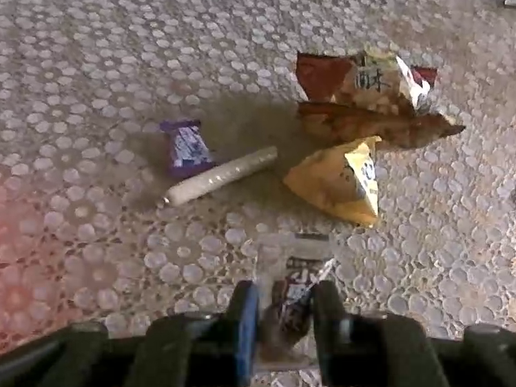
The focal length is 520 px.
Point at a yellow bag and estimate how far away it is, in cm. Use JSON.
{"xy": [342, 182], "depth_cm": 30.3}
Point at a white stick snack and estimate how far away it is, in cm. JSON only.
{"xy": [224, 174], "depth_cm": 31.1}
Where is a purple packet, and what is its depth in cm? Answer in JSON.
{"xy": [186, 147], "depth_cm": 32.1}
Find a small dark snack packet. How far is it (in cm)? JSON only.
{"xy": [290, 316], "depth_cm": 13.6}
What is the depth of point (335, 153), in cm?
30.2
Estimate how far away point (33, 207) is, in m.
0.280
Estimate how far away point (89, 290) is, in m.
0.253
